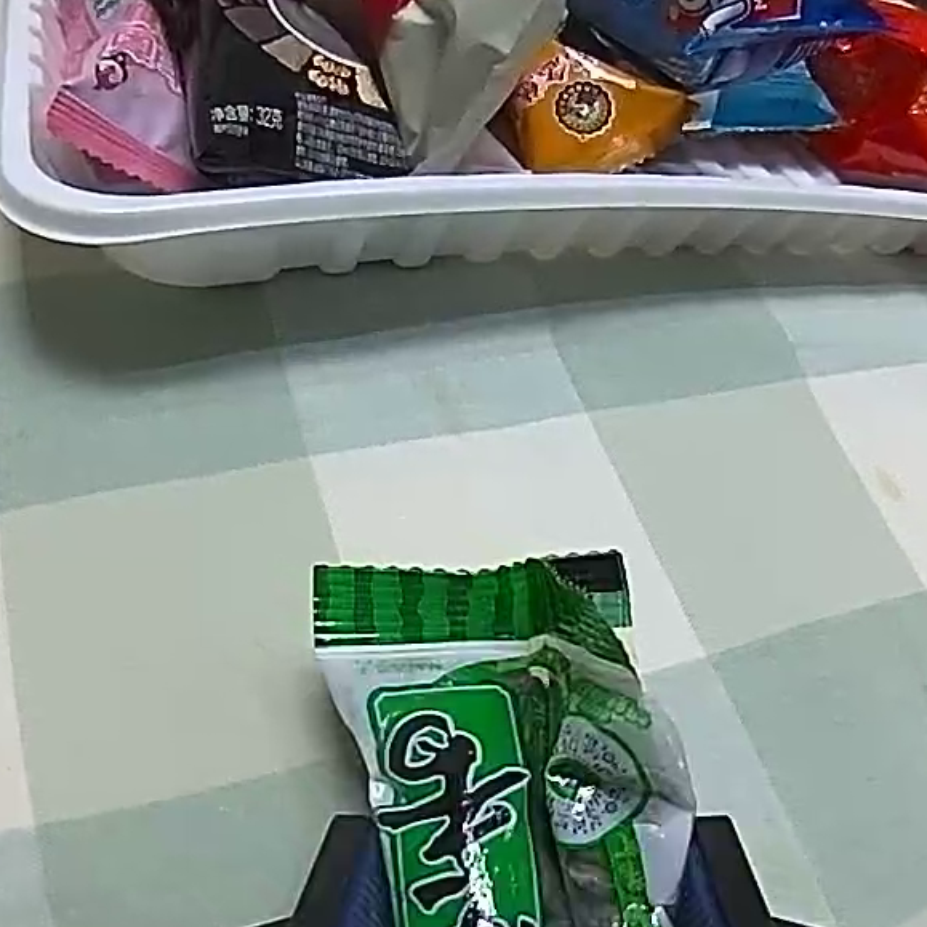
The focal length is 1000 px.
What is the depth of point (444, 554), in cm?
15.5
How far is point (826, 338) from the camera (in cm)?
21.1
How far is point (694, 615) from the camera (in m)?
0.160
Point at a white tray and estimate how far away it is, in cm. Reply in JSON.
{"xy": [705, 196], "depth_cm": 18.1}
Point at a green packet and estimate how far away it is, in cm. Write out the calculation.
Location: (527, 774)
Edge pixels: (384, 860), (689, 840)
Apparent span = √((689 - 384)² + (860 - 840)²) = 306 px
Real span ≈ 3.5 cm
Depth = focal length · real span / apparent span = 1000 · 3.5 / 306 = 11.4 cm
